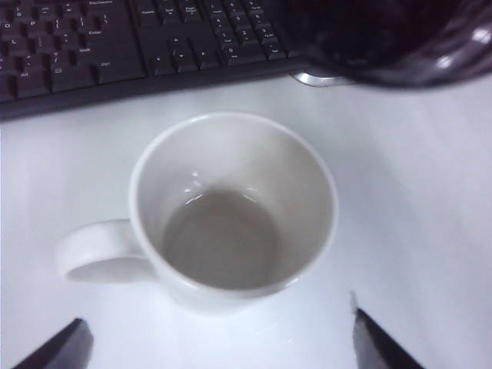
Operator: is the gripper right of the white cup located at (260, 186)
1: Yes
2: No
Robot: 2
Operator: How deep is the white cup located at (260, 186) relative to the fingertips, in the gripper's pointing direction?
1: 11 centimeters
2: 3 centimeters
3: 1 centimeter
4: 5 centimeters
Robot: 1
